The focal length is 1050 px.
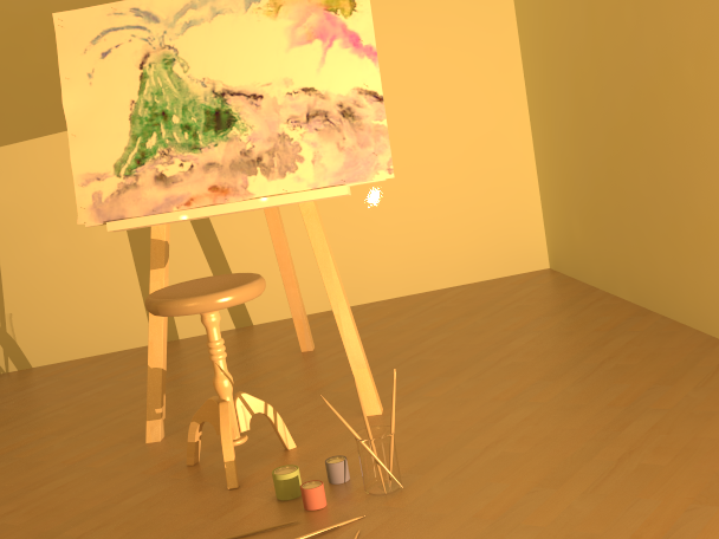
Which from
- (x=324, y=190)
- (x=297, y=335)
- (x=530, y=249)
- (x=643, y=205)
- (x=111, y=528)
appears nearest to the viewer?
(x=111, y=528)

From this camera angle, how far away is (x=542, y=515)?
2.42 meters

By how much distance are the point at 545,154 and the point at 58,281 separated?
2385 mm

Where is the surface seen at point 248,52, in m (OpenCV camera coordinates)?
(-0.36, -0.70, 3.38)

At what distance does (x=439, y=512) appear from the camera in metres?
2.53

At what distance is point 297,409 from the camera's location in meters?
3.57

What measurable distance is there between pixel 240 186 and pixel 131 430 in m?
0.97

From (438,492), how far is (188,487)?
77cm

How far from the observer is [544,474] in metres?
2.66

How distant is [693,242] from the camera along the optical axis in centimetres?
364

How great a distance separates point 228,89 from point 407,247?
1948 mm

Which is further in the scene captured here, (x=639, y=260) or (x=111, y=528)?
(x=639, y=260)

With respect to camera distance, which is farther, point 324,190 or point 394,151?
point 394,151

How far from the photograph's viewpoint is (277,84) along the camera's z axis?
3362mm

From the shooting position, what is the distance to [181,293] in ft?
9.98

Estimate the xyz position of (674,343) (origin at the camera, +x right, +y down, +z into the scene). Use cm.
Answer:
(108, 25, 362)

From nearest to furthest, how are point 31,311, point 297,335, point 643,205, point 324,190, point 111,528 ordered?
point 111,528, point 324,190, point 643,205, point 297,335, point 31,311

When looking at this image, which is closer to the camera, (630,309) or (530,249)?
(630,309)

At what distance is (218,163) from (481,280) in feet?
7.14

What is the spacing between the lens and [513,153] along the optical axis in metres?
5.17

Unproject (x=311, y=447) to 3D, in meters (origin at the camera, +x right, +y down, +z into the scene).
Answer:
(-0.14, 0.54, 3.16)

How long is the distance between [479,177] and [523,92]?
46cm

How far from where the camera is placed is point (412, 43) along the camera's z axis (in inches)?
197
